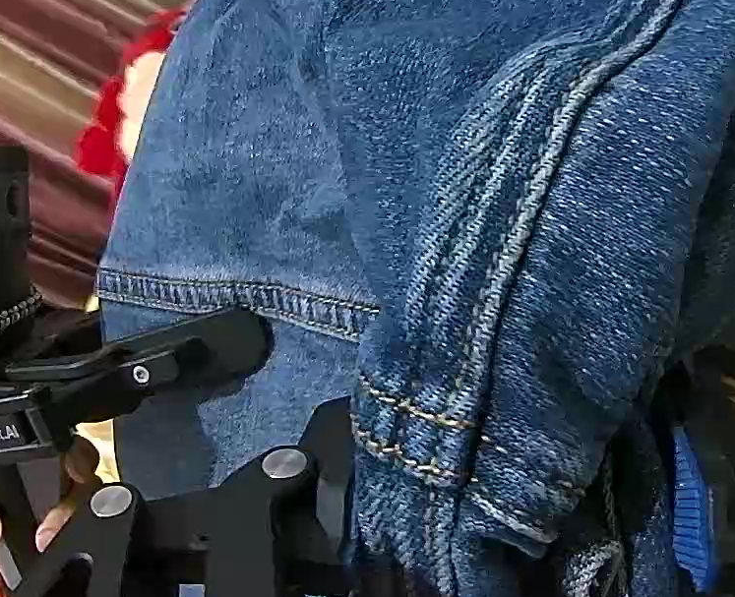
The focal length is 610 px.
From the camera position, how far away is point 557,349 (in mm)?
75

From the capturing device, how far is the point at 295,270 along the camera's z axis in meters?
0.159

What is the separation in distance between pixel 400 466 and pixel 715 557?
0.140ft

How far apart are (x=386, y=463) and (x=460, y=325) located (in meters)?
0.023

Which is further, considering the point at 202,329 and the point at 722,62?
the point at 202,329

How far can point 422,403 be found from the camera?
3.14 inches

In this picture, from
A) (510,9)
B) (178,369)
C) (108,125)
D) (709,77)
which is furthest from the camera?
(108,125)

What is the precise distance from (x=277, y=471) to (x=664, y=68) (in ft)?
0.258

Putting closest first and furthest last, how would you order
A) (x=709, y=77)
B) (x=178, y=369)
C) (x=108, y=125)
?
(x=709, y=77) < (x=178, y=369) < (x=108, y=125)

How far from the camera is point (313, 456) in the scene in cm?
8.7

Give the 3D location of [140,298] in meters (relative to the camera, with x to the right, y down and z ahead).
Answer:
(-0.079, 0.003, 0.199)

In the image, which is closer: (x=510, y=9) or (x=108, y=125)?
(x=510, y=9)

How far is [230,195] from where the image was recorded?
17.2cm

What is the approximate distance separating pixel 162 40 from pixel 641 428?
74.2 centimetres

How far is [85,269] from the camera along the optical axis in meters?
1.810

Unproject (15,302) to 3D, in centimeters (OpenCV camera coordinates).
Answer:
(-14.8, 0.9, 22.1)

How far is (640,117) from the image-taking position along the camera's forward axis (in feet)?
0.229

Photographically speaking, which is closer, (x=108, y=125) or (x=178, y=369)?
(x=178, y=369)

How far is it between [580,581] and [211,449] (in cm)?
12.6

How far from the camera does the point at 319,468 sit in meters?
0.086

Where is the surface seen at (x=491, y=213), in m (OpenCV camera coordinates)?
(0.016, -0.011, 0.075)

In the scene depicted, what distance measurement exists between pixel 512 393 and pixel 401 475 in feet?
0.063

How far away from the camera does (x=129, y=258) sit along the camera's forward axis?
204 mm
